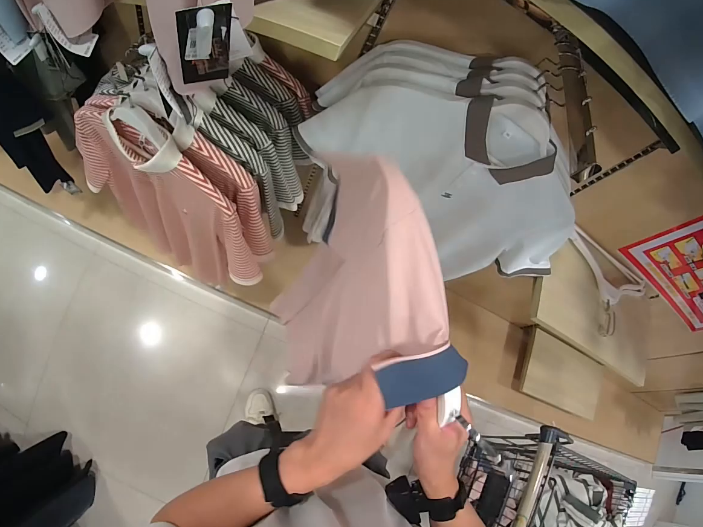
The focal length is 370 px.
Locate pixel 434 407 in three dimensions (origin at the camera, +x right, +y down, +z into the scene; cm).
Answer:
(8.2, 13.8, 33.5)

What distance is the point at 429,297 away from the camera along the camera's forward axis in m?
0.34

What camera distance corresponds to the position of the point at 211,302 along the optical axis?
132.8cm

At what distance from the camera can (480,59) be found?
0.55m

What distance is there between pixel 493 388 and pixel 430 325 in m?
1.39

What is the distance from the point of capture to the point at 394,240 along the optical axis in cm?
35.3

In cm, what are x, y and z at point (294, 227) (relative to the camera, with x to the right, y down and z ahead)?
(-21.5, -14.0, 140.6)

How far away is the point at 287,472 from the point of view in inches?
12.57

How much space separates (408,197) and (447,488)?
0.32m

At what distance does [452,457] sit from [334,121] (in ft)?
1.83

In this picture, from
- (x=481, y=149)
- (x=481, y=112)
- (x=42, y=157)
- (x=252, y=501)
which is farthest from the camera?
(x=42, y=157)

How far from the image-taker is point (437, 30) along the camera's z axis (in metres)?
0.56

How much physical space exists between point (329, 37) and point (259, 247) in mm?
477

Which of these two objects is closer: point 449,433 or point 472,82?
point 449,433

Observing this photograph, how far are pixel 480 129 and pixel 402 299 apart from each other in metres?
0.33

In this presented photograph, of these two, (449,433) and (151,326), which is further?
(151,326)

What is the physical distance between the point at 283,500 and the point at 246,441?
0.959 feet

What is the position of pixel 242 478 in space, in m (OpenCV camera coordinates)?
(-0.114, 0.225, 0.332)

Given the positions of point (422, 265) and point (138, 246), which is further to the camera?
point (138, 246)

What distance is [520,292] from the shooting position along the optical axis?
159.6 cm

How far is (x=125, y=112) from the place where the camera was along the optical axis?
0.50 meters

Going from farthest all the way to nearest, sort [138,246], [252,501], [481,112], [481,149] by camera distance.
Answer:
[138,246] > [481,149] > [481,112] > [252,501]

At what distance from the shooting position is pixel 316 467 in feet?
1.03
